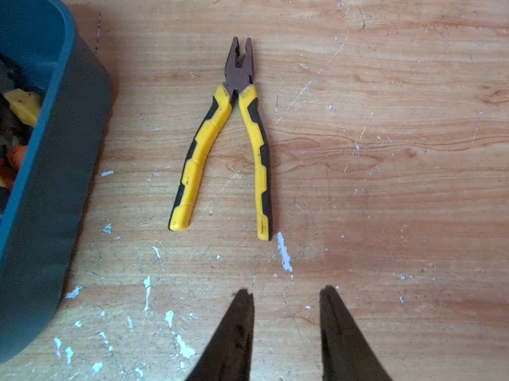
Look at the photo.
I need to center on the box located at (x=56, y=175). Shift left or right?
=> Left.
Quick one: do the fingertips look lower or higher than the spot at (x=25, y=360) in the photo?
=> Higher.
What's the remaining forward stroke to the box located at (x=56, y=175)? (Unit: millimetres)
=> 76 mm.
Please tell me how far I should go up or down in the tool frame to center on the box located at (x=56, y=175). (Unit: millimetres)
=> 9 mm up.
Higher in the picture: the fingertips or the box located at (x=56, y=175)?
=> The box located at (x=56, y=175).
